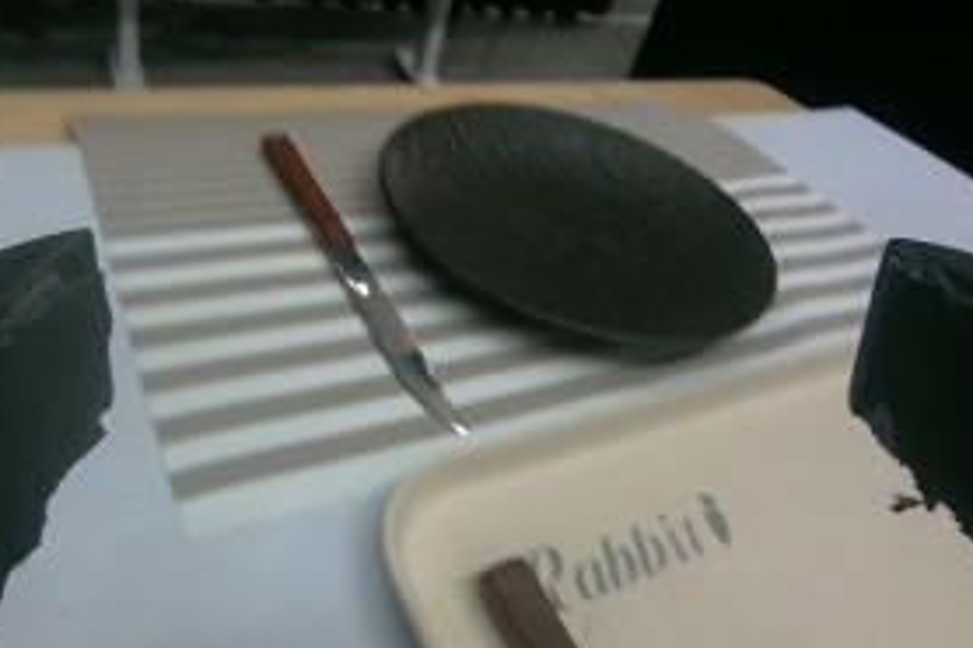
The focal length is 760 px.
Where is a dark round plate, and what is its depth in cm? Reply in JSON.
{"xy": [579, 218], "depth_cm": 40.9}
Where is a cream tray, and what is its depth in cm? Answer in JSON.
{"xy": [719, 513], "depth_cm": 27.4}
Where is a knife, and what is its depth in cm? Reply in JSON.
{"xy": [358, 278], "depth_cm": 33.7}
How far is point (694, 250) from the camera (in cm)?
40.0
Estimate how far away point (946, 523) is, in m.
0.29
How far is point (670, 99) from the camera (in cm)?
66.0
